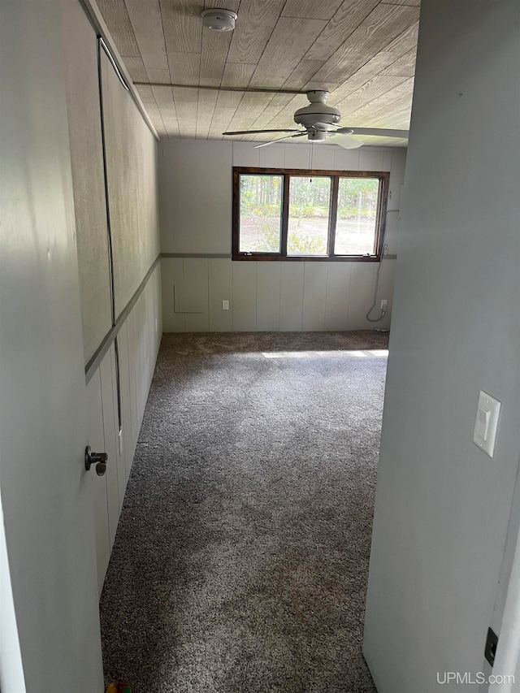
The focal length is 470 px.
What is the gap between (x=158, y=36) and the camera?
2168mm

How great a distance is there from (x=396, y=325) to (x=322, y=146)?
16.2ft

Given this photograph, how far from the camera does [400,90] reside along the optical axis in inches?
122

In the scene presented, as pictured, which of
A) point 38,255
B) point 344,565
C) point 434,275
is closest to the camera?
point 38,255

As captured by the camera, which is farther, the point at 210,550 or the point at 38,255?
the point at 210,550

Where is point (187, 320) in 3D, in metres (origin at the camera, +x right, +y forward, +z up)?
(-0.94, 6.10, 0.34)

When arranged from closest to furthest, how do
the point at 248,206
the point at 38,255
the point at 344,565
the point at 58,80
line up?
the point at 38,255 < the point at 58,80 < the point at 344,565 < the point at 248,206

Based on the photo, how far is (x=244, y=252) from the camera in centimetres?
600

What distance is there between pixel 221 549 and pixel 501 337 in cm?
177

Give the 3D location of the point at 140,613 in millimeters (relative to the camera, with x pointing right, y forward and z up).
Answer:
(-475, 1878, -1060)

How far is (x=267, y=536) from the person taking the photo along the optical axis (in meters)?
2.35

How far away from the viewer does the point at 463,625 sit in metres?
1.09

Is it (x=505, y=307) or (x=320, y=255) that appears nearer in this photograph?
(x=505, y=307)

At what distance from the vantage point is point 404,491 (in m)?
1.42

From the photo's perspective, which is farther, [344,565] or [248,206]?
[248,206]

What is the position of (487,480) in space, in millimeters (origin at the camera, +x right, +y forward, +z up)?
(480, 1001, -283)

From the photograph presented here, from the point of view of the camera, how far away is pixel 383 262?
6.25 m

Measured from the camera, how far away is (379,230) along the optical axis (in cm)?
614

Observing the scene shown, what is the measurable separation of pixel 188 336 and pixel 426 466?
16.0 ft

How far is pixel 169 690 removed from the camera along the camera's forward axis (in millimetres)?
1574

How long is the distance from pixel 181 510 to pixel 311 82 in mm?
2617

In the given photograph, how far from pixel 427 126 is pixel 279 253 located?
15.8 feet

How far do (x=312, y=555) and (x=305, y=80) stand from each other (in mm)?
2647
